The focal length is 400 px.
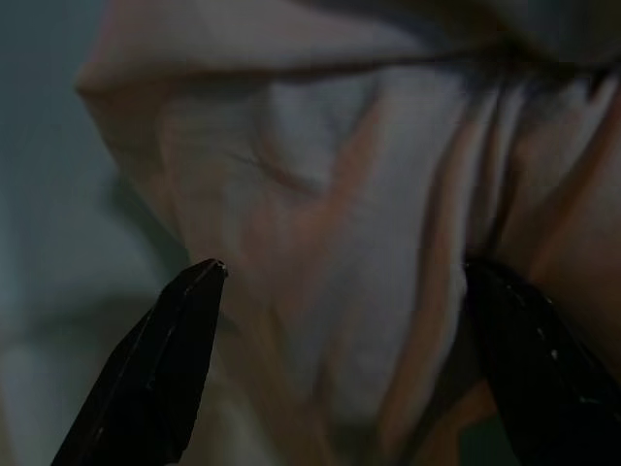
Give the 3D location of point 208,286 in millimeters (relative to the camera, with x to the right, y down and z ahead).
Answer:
(-26, 14, 98)

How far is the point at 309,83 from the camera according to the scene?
0.306ft

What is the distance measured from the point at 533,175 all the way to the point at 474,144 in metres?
0.015

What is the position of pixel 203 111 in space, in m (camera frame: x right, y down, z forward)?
(-0.030, -0.032, 0.107)

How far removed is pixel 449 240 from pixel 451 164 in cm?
1.8

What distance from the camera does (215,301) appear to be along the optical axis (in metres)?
0.104

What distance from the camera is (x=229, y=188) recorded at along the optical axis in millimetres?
112

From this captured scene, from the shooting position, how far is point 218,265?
0.109 meters

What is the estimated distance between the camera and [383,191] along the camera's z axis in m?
0.093

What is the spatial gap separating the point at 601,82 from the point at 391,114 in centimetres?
4.4

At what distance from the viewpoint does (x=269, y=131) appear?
9.9 cm

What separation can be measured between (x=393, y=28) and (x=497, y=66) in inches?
1.02

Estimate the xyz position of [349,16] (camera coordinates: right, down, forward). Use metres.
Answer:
(0.008, -0.046, 0.085)

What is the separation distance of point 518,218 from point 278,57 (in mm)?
68

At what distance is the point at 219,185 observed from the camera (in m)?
0.113

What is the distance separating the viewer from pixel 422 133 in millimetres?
92

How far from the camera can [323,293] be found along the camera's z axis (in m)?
0.099

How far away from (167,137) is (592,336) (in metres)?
0.118
